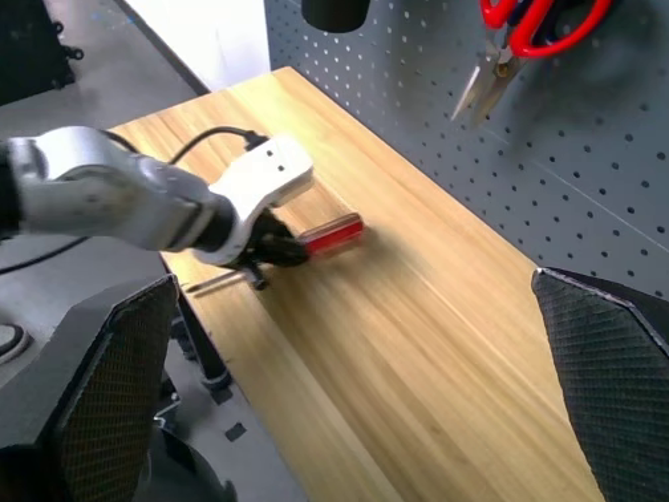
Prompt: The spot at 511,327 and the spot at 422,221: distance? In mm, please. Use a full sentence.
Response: The Euclidean distance from the spot at 511,327 to the spot at 422,221 measures 147 mm.

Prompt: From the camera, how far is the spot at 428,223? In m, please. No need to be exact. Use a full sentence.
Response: The spot at 428,223 is at a depth of 0.55 m.

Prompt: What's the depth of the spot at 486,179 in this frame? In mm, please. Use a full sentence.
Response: Relative to the camera, the spot at 486,179 sits at a depth of 528 mm.

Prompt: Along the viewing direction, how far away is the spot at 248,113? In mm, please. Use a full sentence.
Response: The spot at 248,113 has a depth from the camera of 696 mm.

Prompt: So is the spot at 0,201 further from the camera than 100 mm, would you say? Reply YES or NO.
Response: YES.

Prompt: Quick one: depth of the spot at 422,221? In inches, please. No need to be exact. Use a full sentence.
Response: The z-distance from the camera to the spot at 422,221 is 22 in.

